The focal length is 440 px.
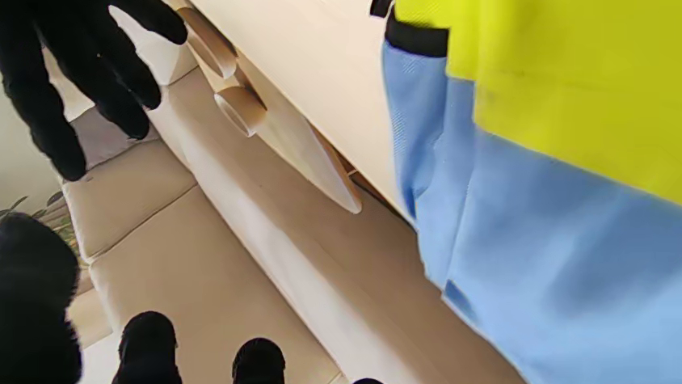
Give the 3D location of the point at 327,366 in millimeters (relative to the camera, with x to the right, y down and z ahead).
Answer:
(-17, 212, 530)

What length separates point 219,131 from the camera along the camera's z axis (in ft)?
2.44

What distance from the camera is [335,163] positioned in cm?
63.5

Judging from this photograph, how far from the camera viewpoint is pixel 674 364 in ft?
0.53

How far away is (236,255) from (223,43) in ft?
1.48

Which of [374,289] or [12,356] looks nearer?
[12,356]

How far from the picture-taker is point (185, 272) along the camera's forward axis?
594 millimetres

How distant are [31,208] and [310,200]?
464 mm

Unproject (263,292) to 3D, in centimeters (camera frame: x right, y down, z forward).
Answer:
(-10.7, 13.6, 58.5)

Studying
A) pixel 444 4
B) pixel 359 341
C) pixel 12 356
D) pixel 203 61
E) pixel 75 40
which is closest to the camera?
pixel 12 356

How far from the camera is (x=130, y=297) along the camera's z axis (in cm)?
56.7

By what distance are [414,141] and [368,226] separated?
403 mm

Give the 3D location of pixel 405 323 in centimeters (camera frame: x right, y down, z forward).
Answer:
(7.0, 14.9, 50.9)

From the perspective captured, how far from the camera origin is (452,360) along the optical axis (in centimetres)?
48.0

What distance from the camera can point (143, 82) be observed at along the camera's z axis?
24.6cm

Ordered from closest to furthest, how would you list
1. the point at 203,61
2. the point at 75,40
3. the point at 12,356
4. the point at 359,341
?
1. the point at 12,356
2. the point at 75,40
3. the point at 359,341
4. the point at 203,61

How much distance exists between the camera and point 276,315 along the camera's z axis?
568 mm

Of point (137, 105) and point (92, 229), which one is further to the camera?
point (92, 229)

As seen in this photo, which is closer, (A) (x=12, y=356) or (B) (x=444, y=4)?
(A) (x=12, y=356)

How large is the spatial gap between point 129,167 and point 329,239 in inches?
14.73

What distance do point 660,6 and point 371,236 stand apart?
488 mm

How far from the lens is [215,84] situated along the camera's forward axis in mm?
831

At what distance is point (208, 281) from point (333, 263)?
0.579 feet
